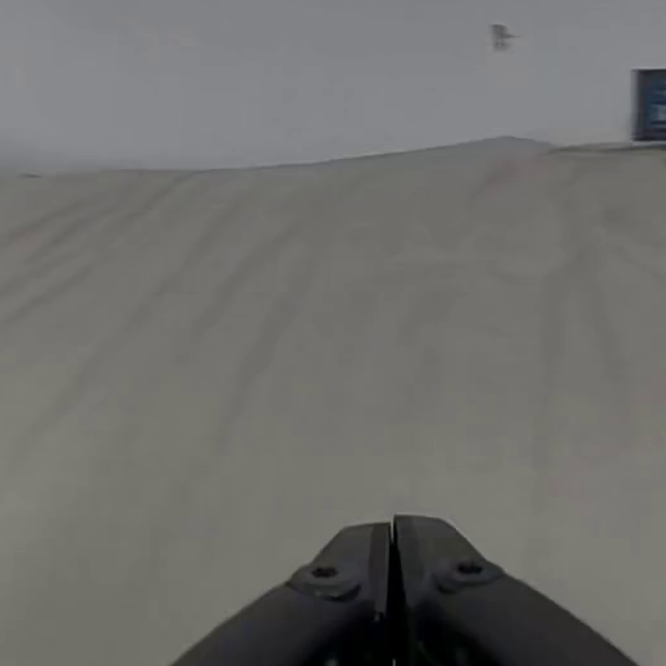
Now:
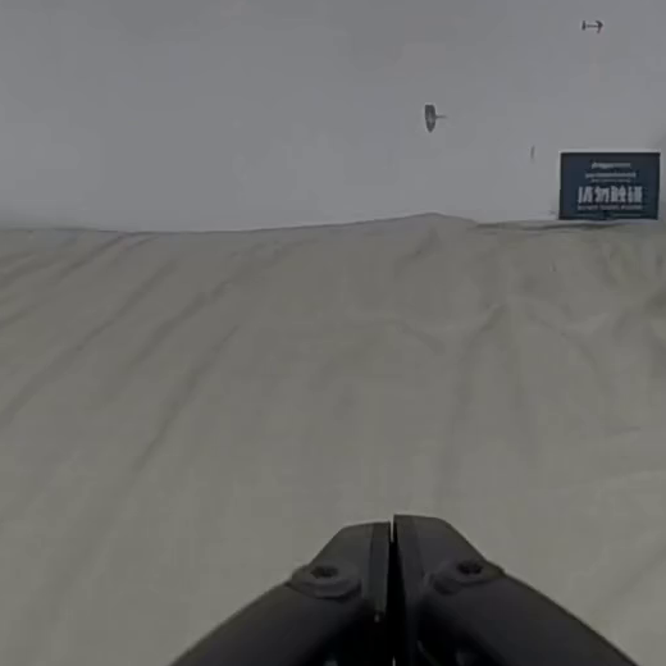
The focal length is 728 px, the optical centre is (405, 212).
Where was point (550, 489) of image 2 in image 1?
[648, 449]
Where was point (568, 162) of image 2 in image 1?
[643, 79]
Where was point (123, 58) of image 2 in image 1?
out of view
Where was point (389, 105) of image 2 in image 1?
[455, 28]
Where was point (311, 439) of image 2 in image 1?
[396, 398]
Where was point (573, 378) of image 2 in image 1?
[665, 322]
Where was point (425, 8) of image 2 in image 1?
out of view
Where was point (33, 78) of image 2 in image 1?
[82, 21]
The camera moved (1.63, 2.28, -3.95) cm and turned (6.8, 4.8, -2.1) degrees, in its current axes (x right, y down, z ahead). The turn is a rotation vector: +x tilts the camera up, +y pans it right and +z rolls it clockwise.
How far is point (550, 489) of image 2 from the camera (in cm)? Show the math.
In image 1: (648, 449)
Lens distortion: too large to triangulate
Depth ≈ 48.7 cm
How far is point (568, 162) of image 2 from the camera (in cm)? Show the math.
In image 1: (643, 79)
Lens distortion: too large to triangulate
Depth ≈ 121.5 cm
